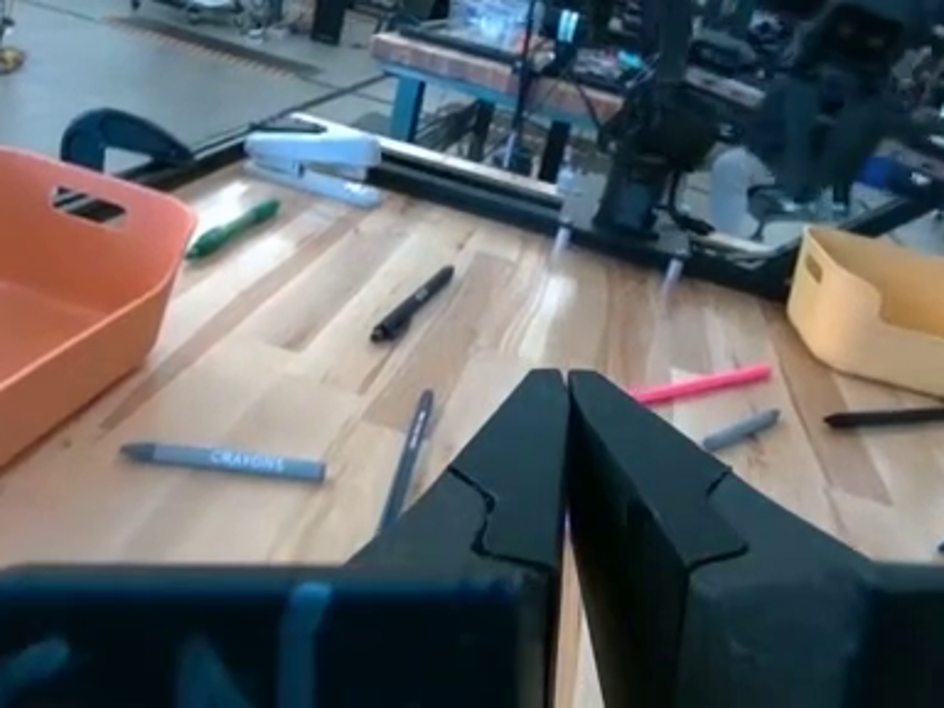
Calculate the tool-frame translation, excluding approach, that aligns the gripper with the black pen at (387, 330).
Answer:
Go 3.4 inches to the left and 5.9 inches down.
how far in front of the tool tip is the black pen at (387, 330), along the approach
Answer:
14.3 inches more.
